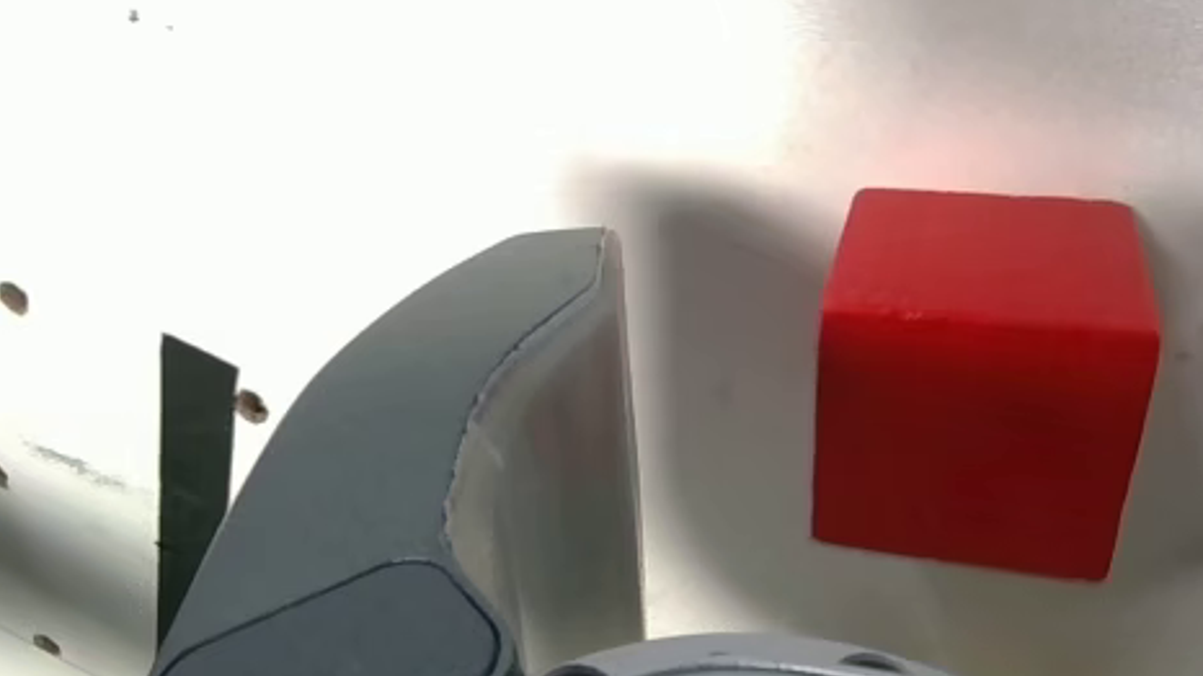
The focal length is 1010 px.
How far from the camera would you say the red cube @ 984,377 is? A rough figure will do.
That's 12 centimeters.
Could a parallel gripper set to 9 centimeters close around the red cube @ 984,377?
yes
